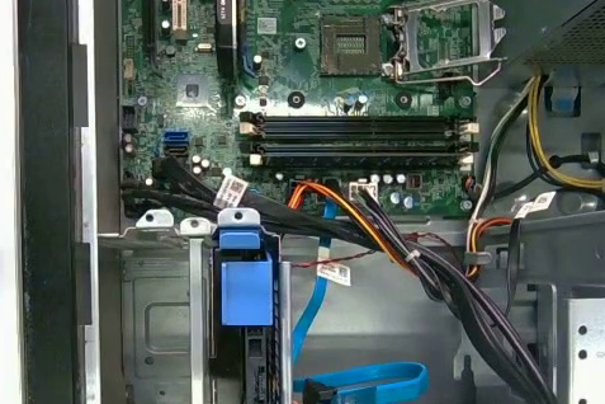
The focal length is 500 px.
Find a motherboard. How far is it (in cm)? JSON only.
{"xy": [263, 71], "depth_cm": 35.0}
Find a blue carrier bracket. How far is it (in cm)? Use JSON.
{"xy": [330, 397], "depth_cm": 17.3}
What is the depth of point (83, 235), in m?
0.196
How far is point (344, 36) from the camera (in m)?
0.350
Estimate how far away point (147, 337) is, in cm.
36.2
